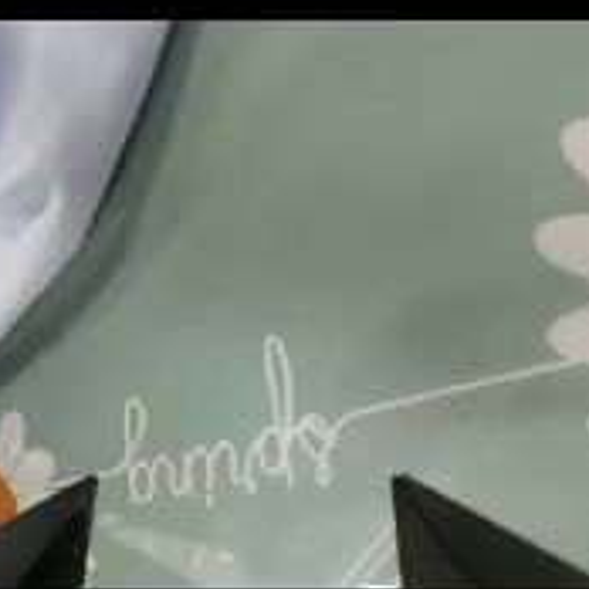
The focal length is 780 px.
Tell me the distance between the camera and the spot at pixel (262, 167).
8.2 inches
What's the camera depth reading for the spot at pixel (137, 99)?
8.8 inches
Between the spot at pixel (539, 174) and the spot at pixel (262, 167), what's the distance?
2.8 inches
So how far away from us is the spot at pixel (242, 404) in this picture?
9.3 inches
Depth to the spot at pixel (539, 174), please.
6.7 inches
The spot at pixel (573, 299) and the spot at pixel (387, 438): which is further from the camera?
the spot at pixel (387, 438)
